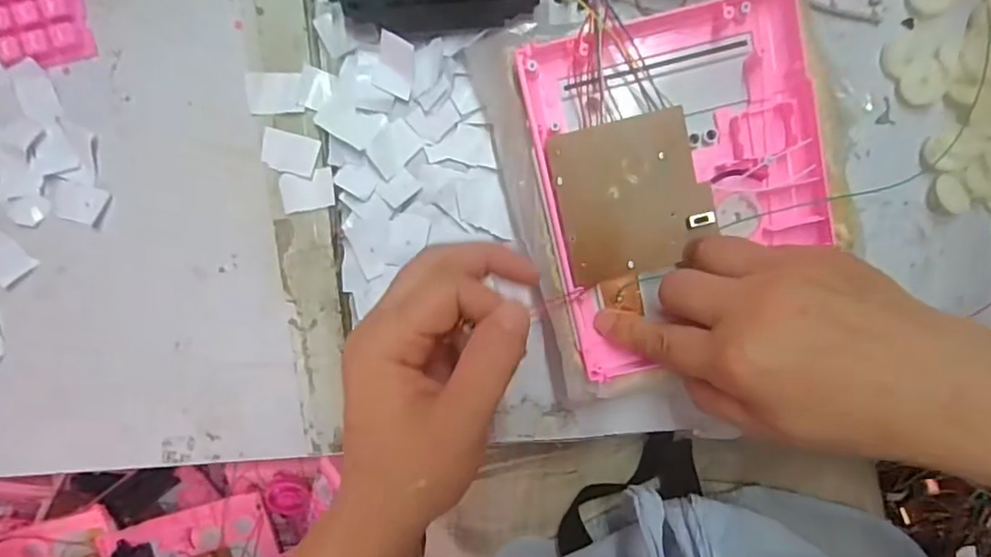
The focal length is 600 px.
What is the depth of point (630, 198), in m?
0.288
